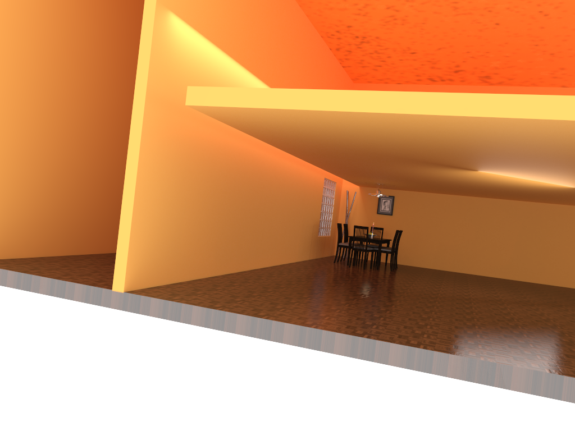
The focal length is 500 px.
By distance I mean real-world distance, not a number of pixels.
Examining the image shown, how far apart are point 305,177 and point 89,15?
4.45 metres

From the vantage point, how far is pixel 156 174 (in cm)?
479

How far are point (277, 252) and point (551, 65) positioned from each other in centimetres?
628

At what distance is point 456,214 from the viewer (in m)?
11.2

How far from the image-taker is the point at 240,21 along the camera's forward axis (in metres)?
6.08

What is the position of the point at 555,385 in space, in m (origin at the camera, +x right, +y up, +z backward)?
(1.80, -1.15, -3.35)

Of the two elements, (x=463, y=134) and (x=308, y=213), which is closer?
(x=463, y=134)

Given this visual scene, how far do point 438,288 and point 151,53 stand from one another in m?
5.33

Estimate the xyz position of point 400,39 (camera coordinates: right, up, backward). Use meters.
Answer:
(2.02, 3.14, -8.89)

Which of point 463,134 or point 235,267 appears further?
point 235,267

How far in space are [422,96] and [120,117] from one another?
4960mm

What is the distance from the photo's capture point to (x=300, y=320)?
415cm

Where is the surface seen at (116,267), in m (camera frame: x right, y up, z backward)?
(-1.56, -0.47, -4.53)

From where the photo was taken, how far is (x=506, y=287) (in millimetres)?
9007

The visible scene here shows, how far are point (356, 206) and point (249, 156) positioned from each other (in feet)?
18.5

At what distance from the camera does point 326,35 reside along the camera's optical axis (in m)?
9.08

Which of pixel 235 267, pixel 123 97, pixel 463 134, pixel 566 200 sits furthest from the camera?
pixel 566 200

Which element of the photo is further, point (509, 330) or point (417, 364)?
point (509, 330)

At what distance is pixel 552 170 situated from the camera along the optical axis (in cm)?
580

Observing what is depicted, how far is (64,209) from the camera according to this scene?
641 cm

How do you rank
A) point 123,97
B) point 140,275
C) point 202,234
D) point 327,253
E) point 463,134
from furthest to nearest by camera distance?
point 327,253
point 123,97
point 202,234
point 140,275
point 463,134

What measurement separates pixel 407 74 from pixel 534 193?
380cm

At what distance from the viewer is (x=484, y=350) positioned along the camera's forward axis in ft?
12.5
